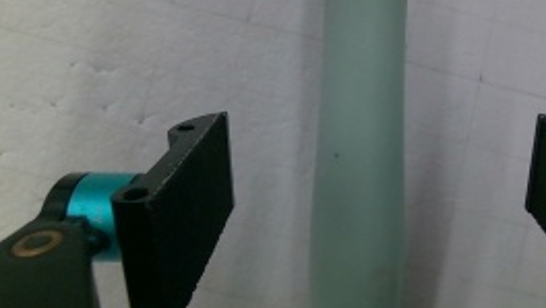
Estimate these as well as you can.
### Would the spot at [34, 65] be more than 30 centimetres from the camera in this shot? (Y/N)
N

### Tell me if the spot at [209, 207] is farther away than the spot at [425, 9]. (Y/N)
N

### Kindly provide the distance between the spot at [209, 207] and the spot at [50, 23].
approximately 8.7 centimetres

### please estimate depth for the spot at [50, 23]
approximately 13.9 centimetres

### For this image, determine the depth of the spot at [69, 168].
approximately 14.0 centimetres

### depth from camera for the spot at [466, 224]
approximately 12.9 centimetres

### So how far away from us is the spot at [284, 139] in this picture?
approximately 13.4 centimetres

